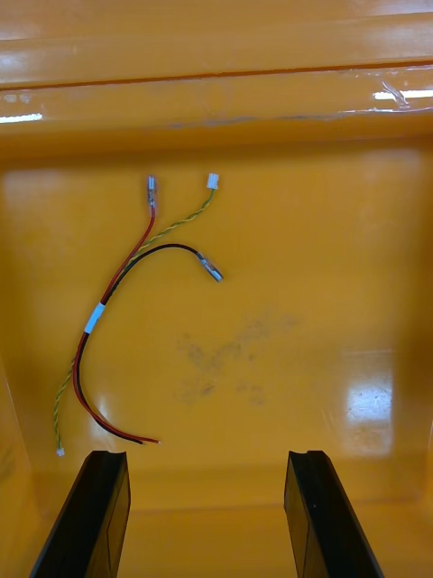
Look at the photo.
The z-distance from the camera to pixel (x=153, y=383) is 9.6 inches.
The estimated depth of pixel (x=41, y=492) from the camera is 10.8 inches.
The distance from the camera to pixel (x=116, y=265) comes out to 8.6 inches.
Pixel (x=382, y=319) has a depth from the camera of 9.1 inches.
Relative to the camera, pixel (x=47, y=115) sits at a depth of 5.3 inches.
A string stretched from pixel (x=382, y=319) to pixel (x=47, y=115) would measure 8.6 inches.
